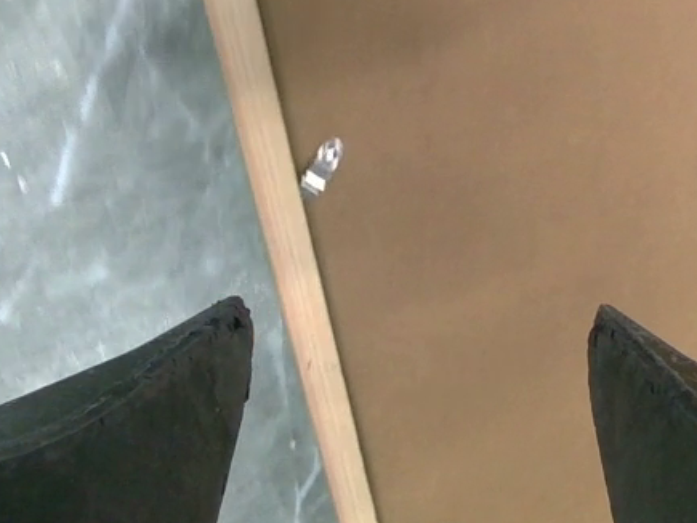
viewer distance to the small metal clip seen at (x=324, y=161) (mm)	233
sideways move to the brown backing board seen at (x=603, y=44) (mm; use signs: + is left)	-62
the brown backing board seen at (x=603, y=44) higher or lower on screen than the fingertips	higher
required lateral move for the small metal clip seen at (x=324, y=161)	left
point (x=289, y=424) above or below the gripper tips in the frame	below
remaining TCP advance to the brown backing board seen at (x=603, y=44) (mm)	136
